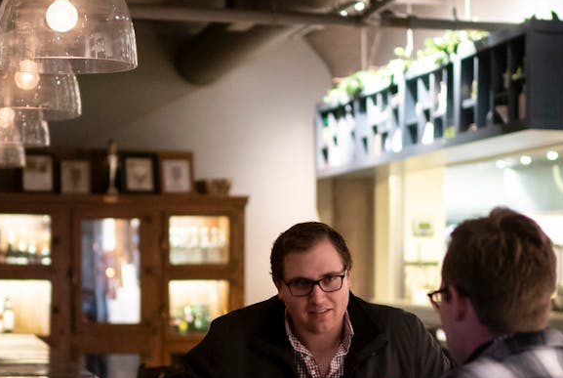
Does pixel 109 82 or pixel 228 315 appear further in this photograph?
pixel 109 82

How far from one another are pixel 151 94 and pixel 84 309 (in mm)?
2207

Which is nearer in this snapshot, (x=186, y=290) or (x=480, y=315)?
(x=480, y=315)

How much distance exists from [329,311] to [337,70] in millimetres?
9924

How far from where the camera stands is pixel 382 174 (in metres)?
12.6

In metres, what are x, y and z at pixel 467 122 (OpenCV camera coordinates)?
(1.26, -0.45, 9.50)

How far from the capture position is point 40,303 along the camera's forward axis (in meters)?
12.0

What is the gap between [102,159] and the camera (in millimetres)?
12590

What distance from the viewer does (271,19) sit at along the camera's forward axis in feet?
31.8

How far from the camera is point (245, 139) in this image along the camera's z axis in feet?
43.4

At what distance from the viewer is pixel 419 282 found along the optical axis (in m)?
12.3

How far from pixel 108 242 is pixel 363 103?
253cm

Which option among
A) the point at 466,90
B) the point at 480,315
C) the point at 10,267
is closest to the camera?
the point at 480,315

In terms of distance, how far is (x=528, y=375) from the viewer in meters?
2.16

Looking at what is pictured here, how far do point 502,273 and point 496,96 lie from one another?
6.71m

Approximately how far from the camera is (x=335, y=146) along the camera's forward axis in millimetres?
12832

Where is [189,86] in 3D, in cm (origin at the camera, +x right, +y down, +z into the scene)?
(-86, -96, 1311)

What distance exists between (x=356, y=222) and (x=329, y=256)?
387 inches

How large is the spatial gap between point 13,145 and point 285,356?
9.61 feet

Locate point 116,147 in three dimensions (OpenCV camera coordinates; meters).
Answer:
(-1.49, -0.38, 12.56)

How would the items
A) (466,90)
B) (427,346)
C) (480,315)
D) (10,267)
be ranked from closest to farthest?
(480,315) < (427,346) < (466,90) < (10,267)

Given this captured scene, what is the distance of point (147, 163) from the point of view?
1272cm

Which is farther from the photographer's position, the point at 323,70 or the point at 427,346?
the point at 323,70
